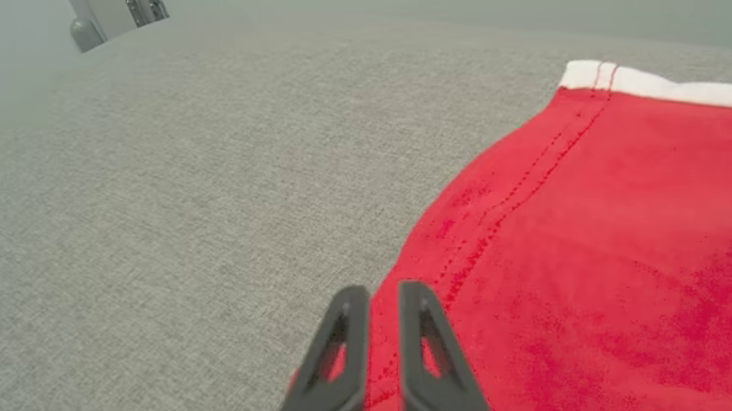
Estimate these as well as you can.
Given pixel (441, 327) and pixel (551, 228), return the one farther from the camera.

Pixel (551, 228).

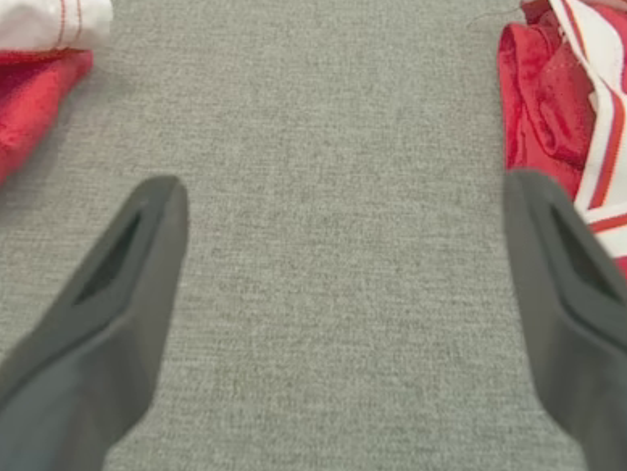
Given pixel (550, 226) and pixel (468, 266), return the one farther from the camera.

Pixel (468, 266).

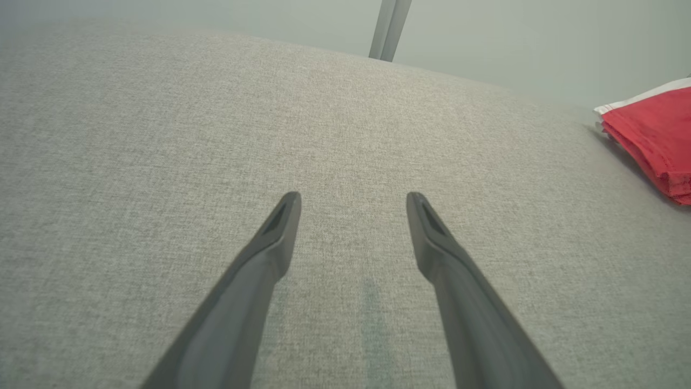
Given pixel (493, 245) and the pale wall at (215, 16), return the one farther from the camera.

The pale wall at (215, 16).

